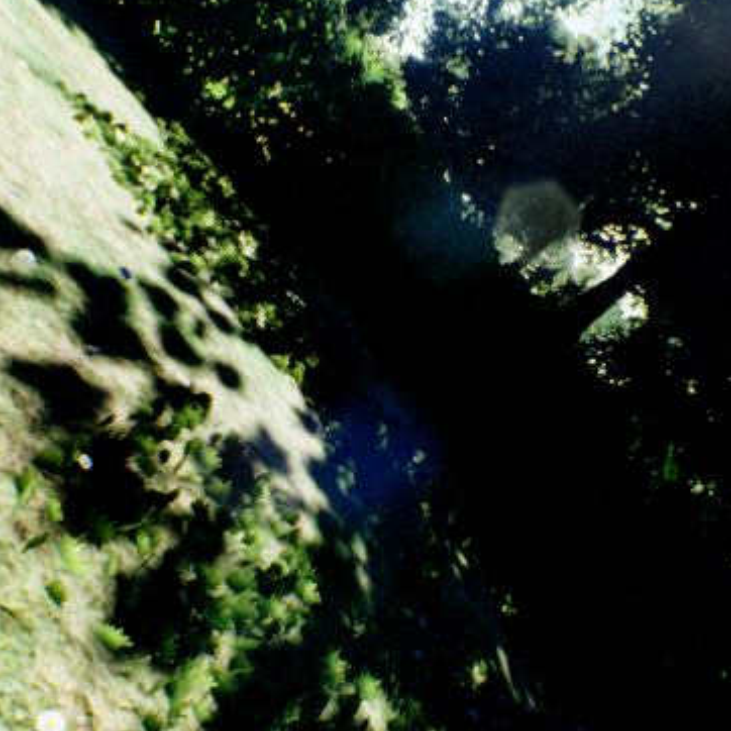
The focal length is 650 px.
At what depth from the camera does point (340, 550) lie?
3.64m

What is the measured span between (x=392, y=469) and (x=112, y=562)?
137 inches

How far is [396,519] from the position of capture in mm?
4840

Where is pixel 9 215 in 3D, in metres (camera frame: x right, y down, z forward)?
(-1.52, -0.66, 2.89)

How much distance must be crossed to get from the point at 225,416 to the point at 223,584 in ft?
3.82

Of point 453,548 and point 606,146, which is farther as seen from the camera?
point 606,146

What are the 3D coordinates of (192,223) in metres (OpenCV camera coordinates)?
(-1.32, -1.13, 5.11)

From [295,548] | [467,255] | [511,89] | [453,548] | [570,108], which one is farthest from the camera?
[511,89]

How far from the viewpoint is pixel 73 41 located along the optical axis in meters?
5.48

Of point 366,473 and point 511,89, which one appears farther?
point 511,89

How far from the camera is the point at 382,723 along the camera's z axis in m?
2.89

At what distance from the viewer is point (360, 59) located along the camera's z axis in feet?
28.9

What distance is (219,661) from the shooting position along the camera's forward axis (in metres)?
2.26

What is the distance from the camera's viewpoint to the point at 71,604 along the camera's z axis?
1.90m

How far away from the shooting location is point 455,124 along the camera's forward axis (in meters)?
61.8

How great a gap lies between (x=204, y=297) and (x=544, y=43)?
60.4 m

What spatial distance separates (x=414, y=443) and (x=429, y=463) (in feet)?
1.51

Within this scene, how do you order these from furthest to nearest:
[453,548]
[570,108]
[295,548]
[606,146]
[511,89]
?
[511,89], [570,108], [606,146], [453,548], [295,548]

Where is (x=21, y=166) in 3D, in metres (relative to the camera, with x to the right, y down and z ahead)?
(-1.67, -0.99, 3.26)

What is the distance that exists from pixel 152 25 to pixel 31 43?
2.94 meters

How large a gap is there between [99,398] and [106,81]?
405 centimetres

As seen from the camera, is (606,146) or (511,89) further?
(511,89)

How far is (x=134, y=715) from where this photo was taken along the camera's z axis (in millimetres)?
1846
